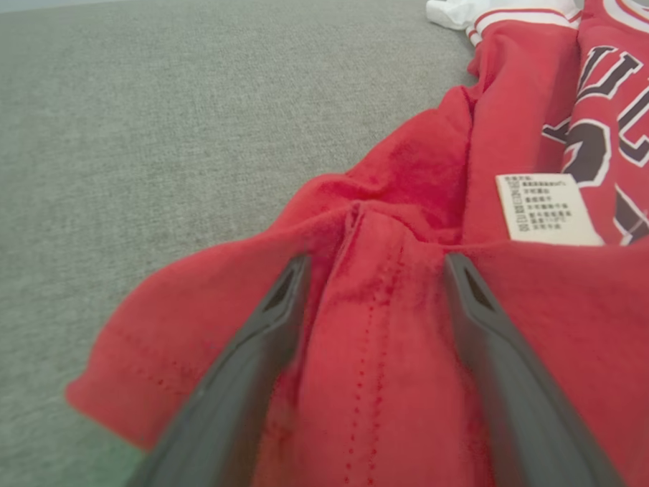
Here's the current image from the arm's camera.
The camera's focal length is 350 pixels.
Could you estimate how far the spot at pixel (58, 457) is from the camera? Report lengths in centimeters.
Maybe 8.6 cm.
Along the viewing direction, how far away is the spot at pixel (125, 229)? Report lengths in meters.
Depth: 0.121 m.
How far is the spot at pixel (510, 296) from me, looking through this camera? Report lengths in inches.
3.6 in, roughly.
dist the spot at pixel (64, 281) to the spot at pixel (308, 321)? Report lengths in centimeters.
Best guess: 7.4 cm.
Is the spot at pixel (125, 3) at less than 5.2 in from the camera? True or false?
False.
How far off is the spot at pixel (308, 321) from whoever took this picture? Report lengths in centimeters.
9.4 cm from the camera.
